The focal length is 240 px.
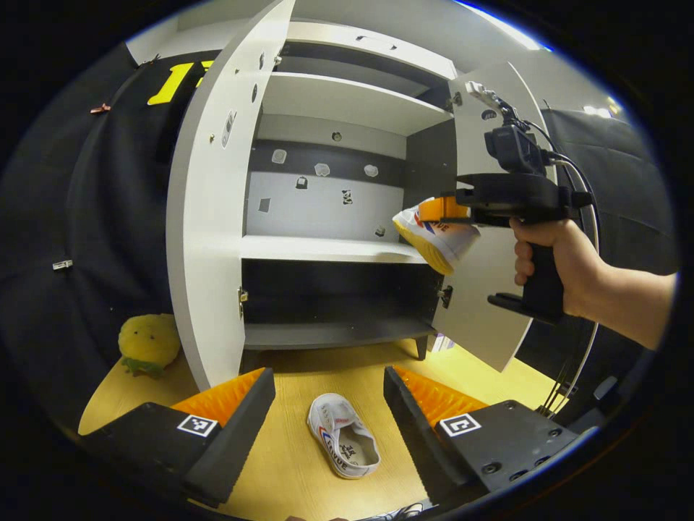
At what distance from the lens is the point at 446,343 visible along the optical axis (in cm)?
60.5

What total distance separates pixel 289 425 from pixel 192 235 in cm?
39.6

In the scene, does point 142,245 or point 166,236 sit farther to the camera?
point 142,245

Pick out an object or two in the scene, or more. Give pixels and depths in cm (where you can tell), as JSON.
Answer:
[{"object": "wooden floor", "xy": [293, 477]}, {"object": "yellow plush toy", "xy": [147, 343], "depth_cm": 33.3}]

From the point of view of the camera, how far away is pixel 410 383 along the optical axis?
0.116 metres

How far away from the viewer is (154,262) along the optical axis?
23.38 inches

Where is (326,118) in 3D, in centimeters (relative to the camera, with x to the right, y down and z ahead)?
(-5.3, -49.5, 58.0)

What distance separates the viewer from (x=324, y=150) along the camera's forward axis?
0.611 metres

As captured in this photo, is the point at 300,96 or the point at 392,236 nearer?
the point at 300,96

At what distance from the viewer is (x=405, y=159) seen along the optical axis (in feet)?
2.271

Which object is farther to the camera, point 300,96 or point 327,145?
point 327,145

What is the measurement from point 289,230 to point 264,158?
0.823ft

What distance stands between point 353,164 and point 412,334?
55.9 centimetres

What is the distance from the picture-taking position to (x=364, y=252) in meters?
0.466

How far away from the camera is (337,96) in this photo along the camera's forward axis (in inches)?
17.51

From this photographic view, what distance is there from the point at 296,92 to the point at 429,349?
34.29 inches

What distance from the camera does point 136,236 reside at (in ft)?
1.795

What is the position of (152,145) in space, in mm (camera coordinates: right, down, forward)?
(-670, -472, 489)
